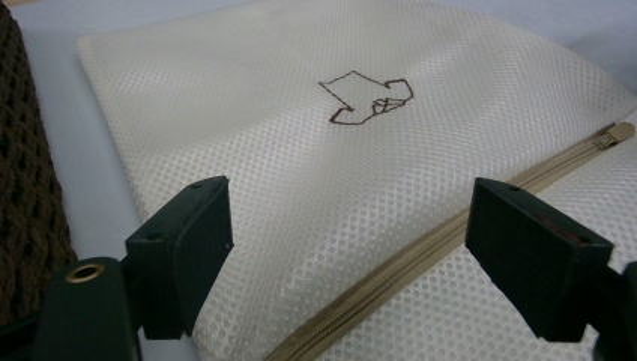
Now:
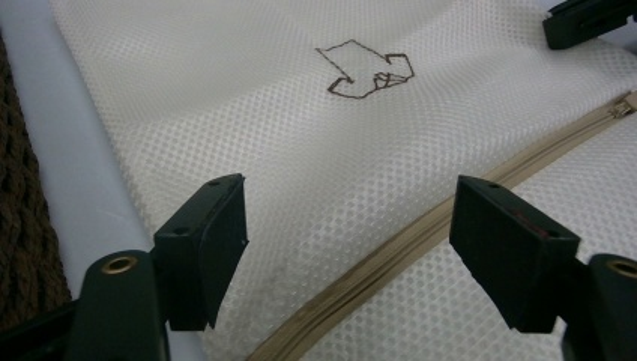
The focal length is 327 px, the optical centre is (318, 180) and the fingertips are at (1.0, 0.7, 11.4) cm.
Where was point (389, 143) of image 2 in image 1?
[388, 167]
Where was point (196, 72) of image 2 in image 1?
[205, 106]
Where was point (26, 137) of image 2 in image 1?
[51, 166]
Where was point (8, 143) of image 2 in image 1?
[37, 172]
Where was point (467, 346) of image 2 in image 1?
[472, 356]
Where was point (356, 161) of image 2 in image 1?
[355, 188]
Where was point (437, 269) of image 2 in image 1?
[441, 283]
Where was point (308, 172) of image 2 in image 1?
[309, 200]
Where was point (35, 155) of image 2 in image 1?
[59, 183]
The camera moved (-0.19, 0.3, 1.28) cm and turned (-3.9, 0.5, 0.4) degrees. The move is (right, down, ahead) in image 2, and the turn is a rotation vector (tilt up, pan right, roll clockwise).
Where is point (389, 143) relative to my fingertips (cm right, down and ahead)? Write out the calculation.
Same point in image 1: (388, 167)
Lens distortion: small
With the camera's turn undone = (388, 167) rotated by (3.9, -0.5, -0.4) degrees = (385, 144)
Disparity in x = 385 - 389 = -4 px, too small to triangulate
Depth by eye ~ 16.3 cm
Right of the camera = (x - centre x) * depth / focal length = (389 - 318) * 16.3 / 327 = 3.5 cm
Down from the camera = (y - centre y) * depth / focal length = (143 - 180) * 16.3 / 327 = -1.8 cm
Offset = (right, down, depth) - fingertips = (3.5, -1.8, 16.3) - (1.0, 0.7, 11.4) = (2.5, -2.5, 4.9) cm
Would closing now pinch that exact spot? no
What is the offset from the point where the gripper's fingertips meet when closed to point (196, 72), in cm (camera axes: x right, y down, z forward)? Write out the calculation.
Same point in image 1: (205, 106)
Lens distortion: small
With the camera's turn undone = (205, 106) rotated by (3.9, -0.5, -0.4) degrees = (199, 83)
Disparity in y = 83 - 72 = 11 px
Pixels from centre = 83 - 180 = -97 px
Depth = (focal length * move down - pixels from centre * move ahead) / disparity = (327 * 0.3 - (-97) * 1.28) / 11 = (98.1 - (-124.16)) / 11 = 222.26 / 11 = 20.2 cm
Right of the camera = (x - centre x) * depth / focal length = (196 - 318) * 20.2 / 327 = -7.5 cm
Down from the camera = (y - centre y) * depth / focal length = (72 - 180) * 20.2 / 327 = -6.7 cm
Offset = (right, down, depth) - fingertips = (-7.5, -6.7, 20.2) - (1.0, 0.7, 11.4) = (-8.5, -7.4, 8.8) cm
Would closing now pinch that exact spot? no
